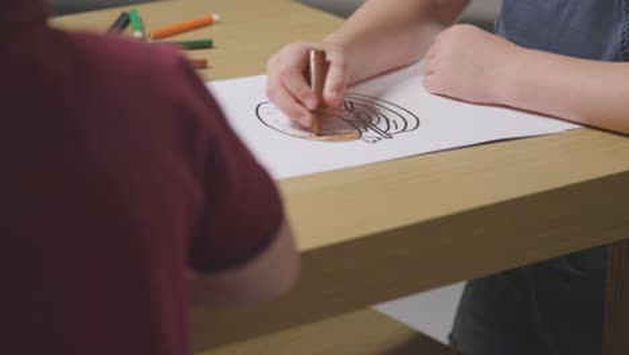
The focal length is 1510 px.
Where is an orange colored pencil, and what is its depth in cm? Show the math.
Pixel: (184, 26)
Opposite edges: (149, 35), (219, 16)
Size in pixels = √((219 − 149)² + (35 − 16)²) = 73 px
Physical size ≈ 9.0 cm
Distance = focal length × physical size / size in pixels = 1510 × 9.0 / 73 = 186.2 cm
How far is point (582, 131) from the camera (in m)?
1.50
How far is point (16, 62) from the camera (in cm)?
98.3
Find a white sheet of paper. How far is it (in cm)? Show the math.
Pixel: (368, 125)
Opposite edges: (231, 125), (575, 125)
Size in pixels = 575 − 231 = 344 px
Physical size ≈ 35.0 cm
Distance = focal length × physical size / size in pixels = 1510 × 35.0 / 344 = 153.6 cm
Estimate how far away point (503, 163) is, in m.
1.42
